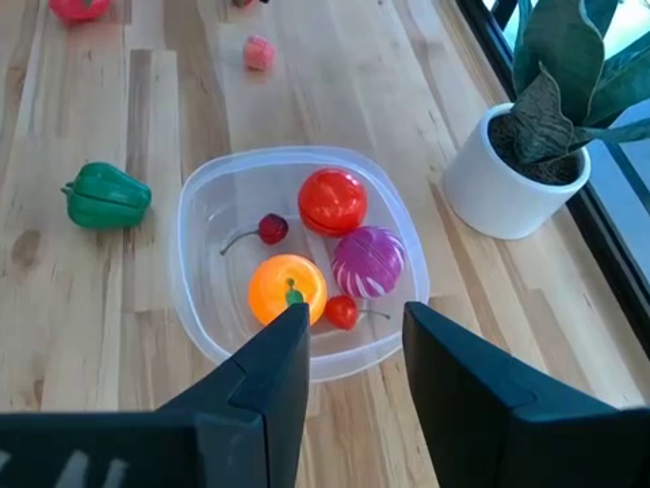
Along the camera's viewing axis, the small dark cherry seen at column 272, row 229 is 34.3 cm out.
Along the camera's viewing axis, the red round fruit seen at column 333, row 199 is 32.2 cm out.
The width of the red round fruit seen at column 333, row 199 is 5.1 cm.
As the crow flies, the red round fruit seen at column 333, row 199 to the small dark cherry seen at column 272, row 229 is 5.5 cm.
